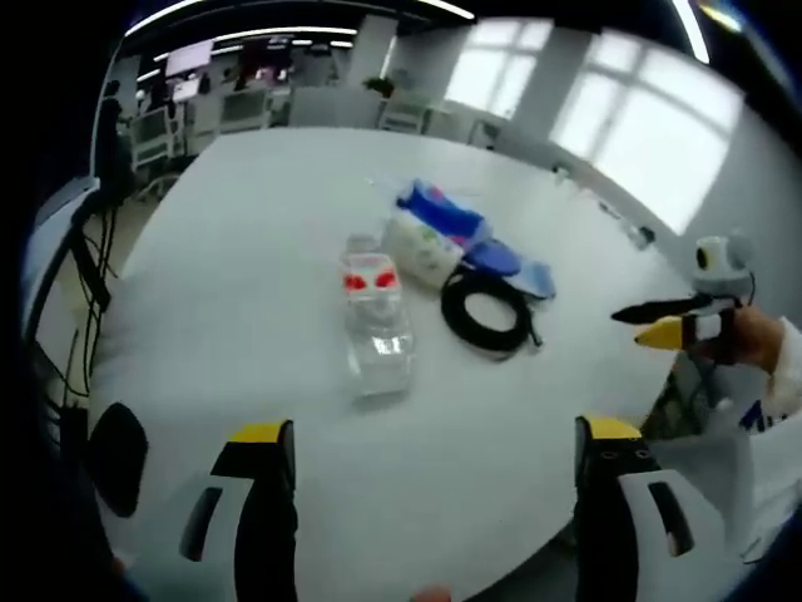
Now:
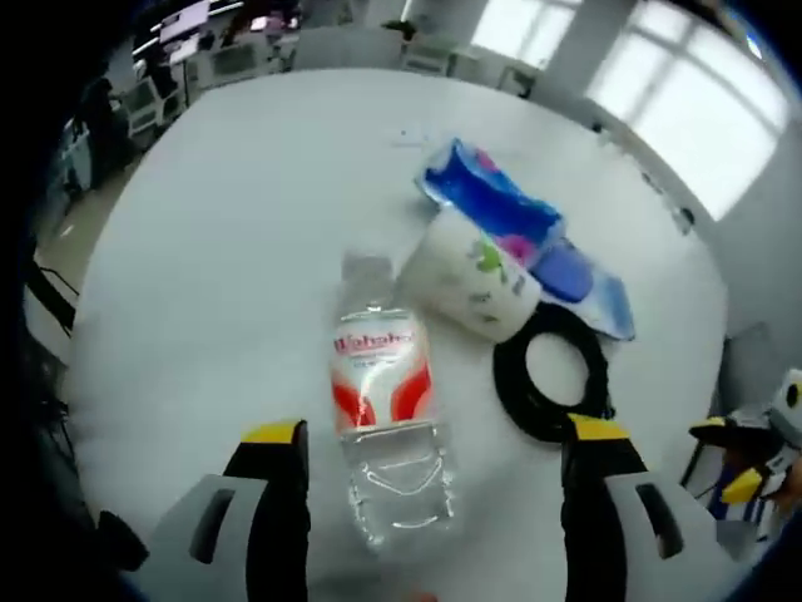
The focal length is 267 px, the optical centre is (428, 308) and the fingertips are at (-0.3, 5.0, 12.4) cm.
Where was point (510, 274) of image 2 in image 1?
[444, 242]
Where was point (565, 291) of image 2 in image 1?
[496, 268]
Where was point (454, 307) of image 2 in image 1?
[410, 262]
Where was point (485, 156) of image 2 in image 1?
[437, 190]
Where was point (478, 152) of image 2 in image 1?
[432, 187]
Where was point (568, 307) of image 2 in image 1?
[498, 278]
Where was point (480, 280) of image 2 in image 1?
[425, 243]
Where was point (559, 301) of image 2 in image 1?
[492, 273]
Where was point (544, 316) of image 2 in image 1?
[477, 280]
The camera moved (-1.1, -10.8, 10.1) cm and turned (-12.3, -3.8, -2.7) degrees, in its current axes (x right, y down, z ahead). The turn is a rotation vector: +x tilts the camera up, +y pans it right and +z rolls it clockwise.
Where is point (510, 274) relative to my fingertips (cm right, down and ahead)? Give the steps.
In image 1: (444, 242)
Lens distortion: small
Corrected for the turn = (444, 242) rotated by (12.3, 3.8, 2.7) degrees = (469, 177)
Shift in y = 177 - 274 = -97 px
Pixels from centre = 177 - 308 = -131 px
Depth = (focal length * move down - pixels from centre * move ahead) / shift = (267 * (-10.8) - (-131) * 10.1) / (-97) = (-2883.6 - (-1323.1)) / (-97) = -1560.5 / (-97) = 16.1 cm
Right of the camera ≈ 5.2 cm
Down from the camera ≈ -2.2 cm
Offset = (right, down, depth) - fingertips = (5.2, -2.2, 16.1) - (-0.3, 5.0, 12.4) = (5.5, -7.2, 3.7) cm
Between the fingers? no
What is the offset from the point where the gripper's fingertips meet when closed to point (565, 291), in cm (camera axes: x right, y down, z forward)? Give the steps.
In image 1: (496, 268)
Lens distortion: small
Corrected for the turn = (496, 268) rotated by (12.3, 3.8, 2.7) degrees = (523, 209)
Shift in y = 209 - 291 = -82 px
Pixels from centre = 209 - 308 = -99 px
Depth = (focal length * move down - pixels from centre * move ahead) / shift = (267 * (-10.8) - (-99) * 10.1) / (-82) = (-2883.6 - (-999.9)) / (-82) = -1883.7 / (-82) = 23.0 cm
Right of the camera ≈ 13.2 cm
Down from the camera ≈ -1.7 cm
Offset = (right, down, depth) - fingertips = (13.2, -1.7, 23.0) - (-0.3, 5.0, 12.4) = (13.5, -6.7, 10.6) cm
Between the fingers? no
